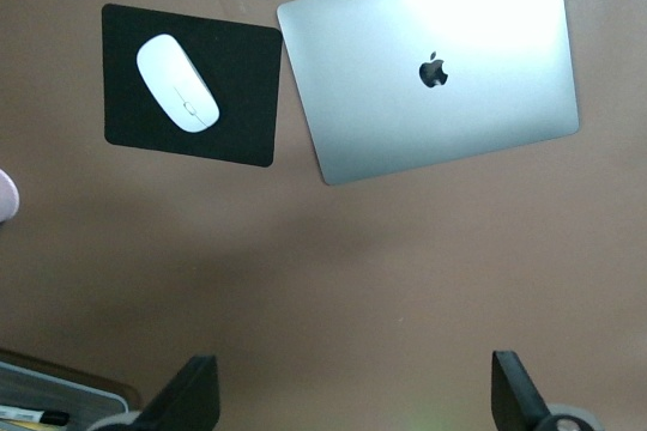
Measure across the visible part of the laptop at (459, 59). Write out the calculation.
Actual size ≈ 30.3 cm
Endpoints: (301, 99), (567, 33)
Size in the image = √((567 − 301)² + (99 − 33)²) = 274 px
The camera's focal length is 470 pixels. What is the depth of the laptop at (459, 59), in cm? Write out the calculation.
Depth = focal length × actual size / size in the image = 470 × 30.3 / 274 = 52.0 cm
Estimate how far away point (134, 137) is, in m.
0.556
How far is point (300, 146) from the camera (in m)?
0.553
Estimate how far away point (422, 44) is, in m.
0.509
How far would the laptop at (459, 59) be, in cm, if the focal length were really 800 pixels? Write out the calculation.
Depth = focal length × actual size / size in the image = 800 × 30.3 / 274 = 88.5 cm
